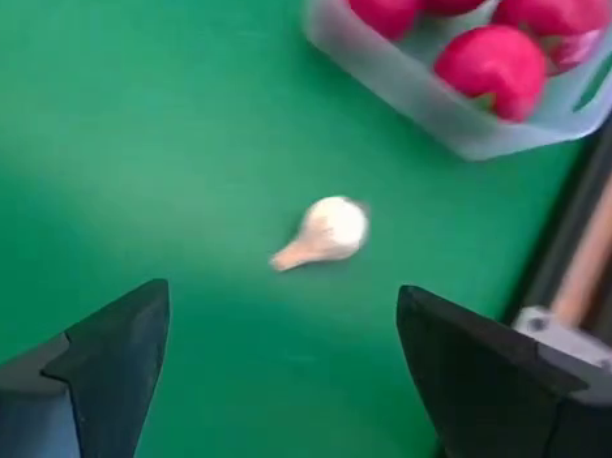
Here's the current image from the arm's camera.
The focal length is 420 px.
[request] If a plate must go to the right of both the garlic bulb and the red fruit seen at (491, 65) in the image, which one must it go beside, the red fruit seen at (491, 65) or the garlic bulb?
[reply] The red fruit.
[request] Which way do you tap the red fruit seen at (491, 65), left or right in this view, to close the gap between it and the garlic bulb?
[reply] Left.
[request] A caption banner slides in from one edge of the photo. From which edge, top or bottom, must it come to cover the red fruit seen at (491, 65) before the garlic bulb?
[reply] Top.
